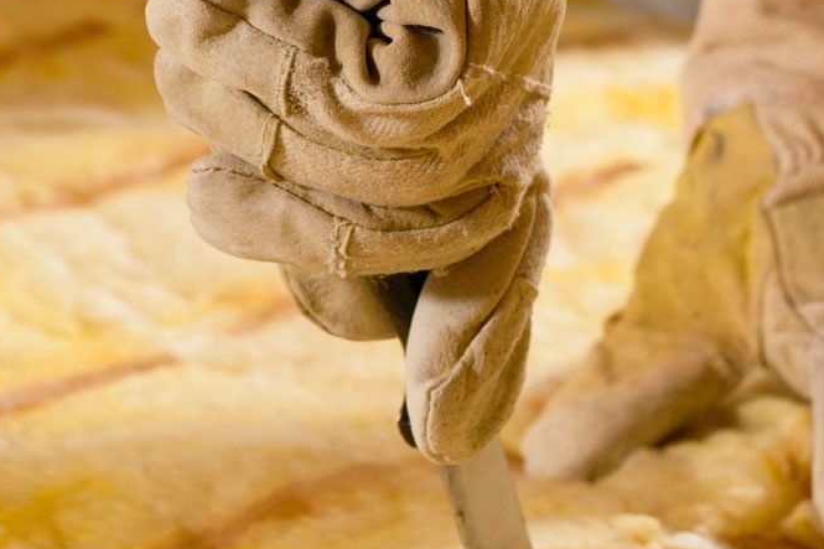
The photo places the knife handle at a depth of eighty centimetres.
